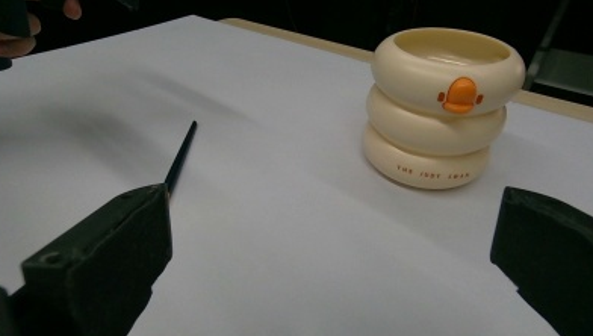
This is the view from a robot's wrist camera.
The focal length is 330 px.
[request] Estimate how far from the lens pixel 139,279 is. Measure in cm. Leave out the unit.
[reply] 6.8
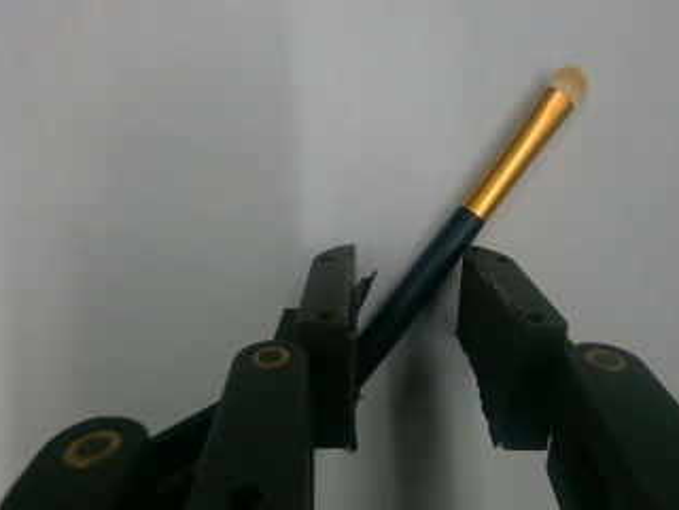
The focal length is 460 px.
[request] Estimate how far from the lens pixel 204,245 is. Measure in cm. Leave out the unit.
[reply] 11.8
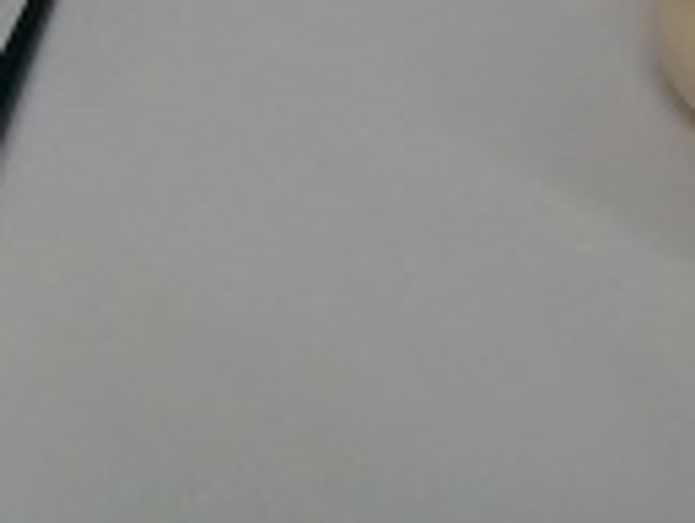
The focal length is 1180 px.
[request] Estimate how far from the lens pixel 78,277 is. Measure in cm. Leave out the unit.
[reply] 24.9
